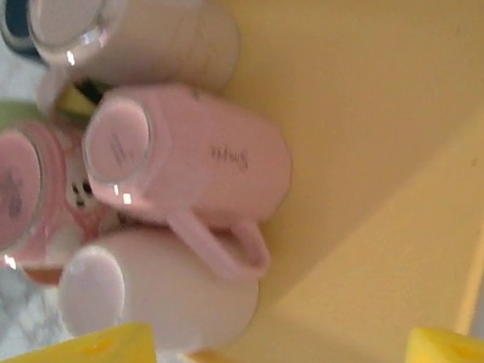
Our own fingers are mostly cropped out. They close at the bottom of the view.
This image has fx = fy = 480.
Question: Please say distance from gripper finger tip until the pale pink mug at (184,160).
Answer: 15.2 centimeters

Question: Lateral offset direction of the yellow tray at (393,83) relative to the TCP: left or right?
Answer: right

Question: How far should I advance the hand so its fingertips are level with the yellow tray?
Answer: 21.7 centimeters

